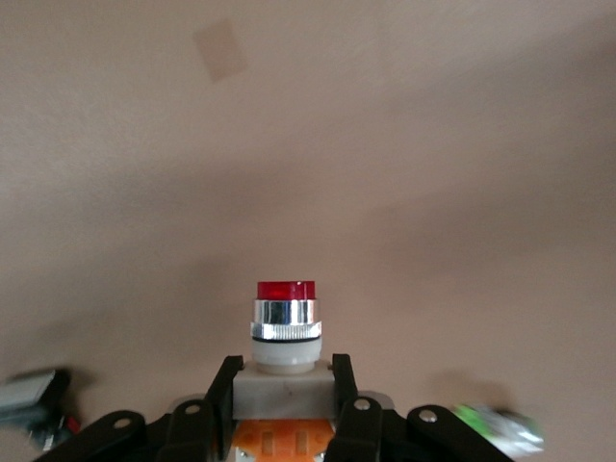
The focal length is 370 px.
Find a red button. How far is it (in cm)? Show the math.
Location: (274, 289)
Edges: (258, 290), (314, 290)
Span in the image = 314 - 258 = 56 px
Physical span ≈ 2.3 cm
Distance = focal length × physical span / span in the image = 370 × 2.3 / 56 = 15.2 cm
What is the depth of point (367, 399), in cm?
11.9
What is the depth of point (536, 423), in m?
0.317
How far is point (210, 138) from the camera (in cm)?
23.2
